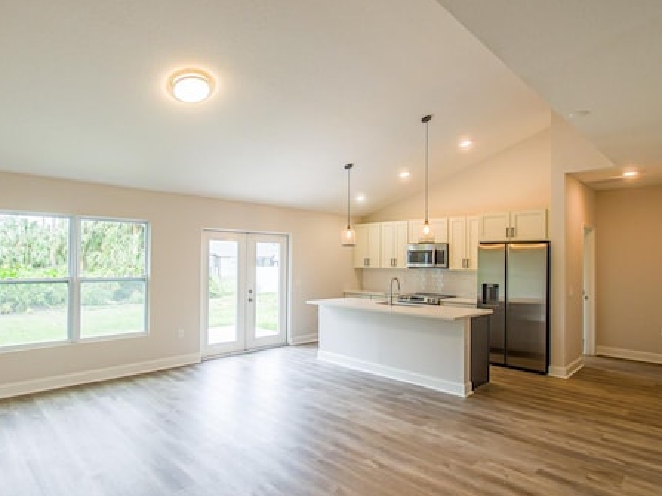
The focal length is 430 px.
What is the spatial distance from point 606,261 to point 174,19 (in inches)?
276

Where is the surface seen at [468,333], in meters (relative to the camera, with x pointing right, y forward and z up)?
(1.49, 4.89, -0.95)

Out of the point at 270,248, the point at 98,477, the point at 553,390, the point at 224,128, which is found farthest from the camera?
the point at 270,248

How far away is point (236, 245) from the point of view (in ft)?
21.7

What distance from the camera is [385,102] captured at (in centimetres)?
440

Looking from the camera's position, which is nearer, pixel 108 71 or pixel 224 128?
pixel 108 71

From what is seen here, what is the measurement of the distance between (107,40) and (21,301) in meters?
3.19

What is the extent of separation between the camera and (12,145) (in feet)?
12.5

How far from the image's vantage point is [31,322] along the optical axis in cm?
449

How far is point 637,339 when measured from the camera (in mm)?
6816

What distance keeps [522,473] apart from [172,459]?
246 cm

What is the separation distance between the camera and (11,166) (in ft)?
13.7

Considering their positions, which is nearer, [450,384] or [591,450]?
[591,450]

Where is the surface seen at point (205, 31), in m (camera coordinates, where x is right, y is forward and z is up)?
(-0.88, 2.91, 1.50)

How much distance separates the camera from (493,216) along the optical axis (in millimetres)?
6380

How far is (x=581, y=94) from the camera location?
9.69ft

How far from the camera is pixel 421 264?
703 cm

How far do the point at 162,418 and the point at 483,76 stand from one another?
4431 millimetres

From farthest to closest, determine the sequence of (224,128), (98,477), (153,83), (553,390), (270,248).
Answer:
1. (270,248)
2. (553,390)
3. (224,128)
4. (153,83)
5. (98,477)

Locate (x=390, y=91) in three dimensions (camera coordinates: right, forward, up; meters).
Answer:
(0.55, 4.19, 1.50)

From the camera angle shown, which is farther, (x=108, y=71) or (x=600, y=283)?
(x=600, y=283)

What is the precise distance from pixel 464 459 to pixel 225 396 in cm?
245

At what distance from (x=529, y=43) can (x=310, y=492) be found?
2.84 m
